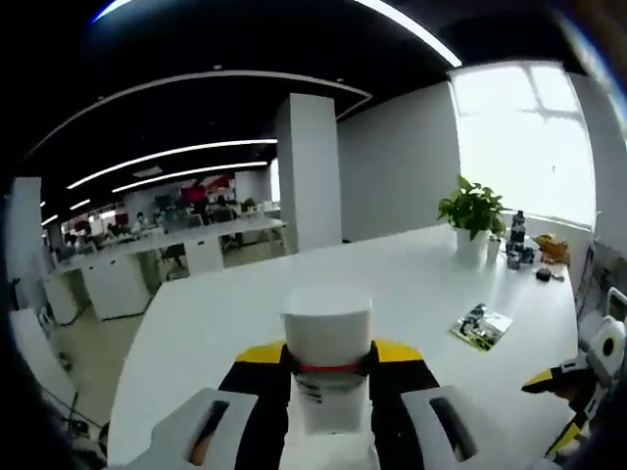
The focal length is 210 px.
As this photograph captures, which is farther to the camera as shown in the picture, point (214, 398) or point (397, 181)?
point (397, 181)

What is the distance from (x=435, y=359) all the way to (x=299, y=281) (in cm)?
52.2

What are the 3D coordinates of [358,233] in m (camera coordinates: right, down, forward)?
(0.651, -0.265, 3.883)

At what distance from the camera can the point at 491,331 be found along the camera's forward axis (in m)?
0.332

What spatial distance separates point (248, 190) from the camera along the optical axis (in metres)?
4.695

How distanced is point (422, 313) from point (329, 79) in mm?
3128

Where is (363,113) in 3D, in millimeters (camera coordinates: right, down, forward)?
(710, -2365, 3057)

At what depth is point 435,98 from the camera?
1867 millimetres

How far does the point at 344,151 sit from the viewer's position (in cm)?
373.3

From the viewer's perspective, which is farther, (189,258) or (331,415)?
(189,258)

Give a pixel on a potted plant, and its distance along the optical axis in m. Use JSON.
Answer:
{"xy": [472, 211], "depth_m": 0.771}

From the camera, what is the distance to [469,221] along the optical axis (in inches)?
30.36

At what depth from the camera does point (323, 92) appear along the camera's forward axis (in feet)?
8.632

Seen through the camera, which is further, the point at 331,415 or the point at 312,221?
the point at 312,221

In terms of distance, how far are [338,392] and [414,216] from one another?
292.0 cm

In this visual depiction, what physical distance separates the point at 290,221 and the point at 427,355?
3.041m

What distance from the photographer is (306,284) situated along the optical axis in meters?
0.697

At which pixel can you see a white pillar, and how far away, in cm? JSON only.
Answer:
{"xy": [309, 171], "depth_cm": 295.4}

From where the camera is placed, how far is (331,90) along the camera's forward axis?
256.7 cm
